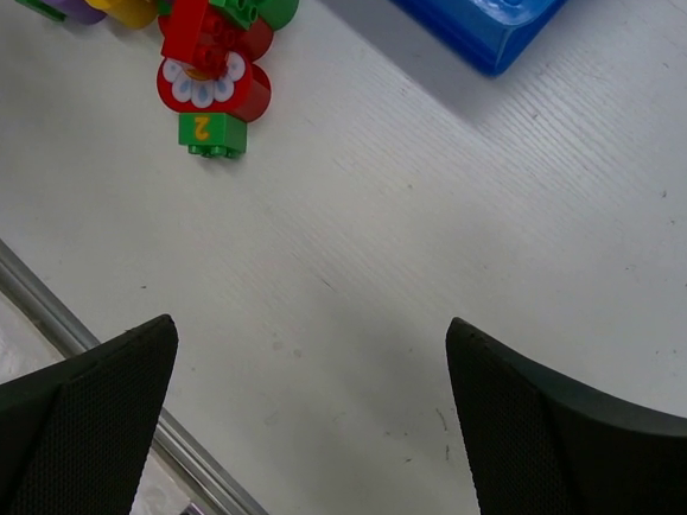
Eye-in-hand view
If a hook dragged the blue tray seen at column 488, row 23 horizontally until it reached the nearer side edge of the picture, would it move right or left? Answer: Right.
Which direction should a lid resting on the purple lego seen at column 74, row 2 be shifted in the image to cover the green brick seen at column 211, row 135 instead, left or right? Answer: Right.
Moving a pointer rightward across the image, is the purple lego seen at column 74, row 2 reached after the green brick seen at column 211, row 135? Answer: No.
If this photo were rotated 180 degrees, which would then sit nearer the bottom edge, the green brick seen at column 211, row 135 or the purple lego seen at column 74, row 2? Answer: The purple lego.
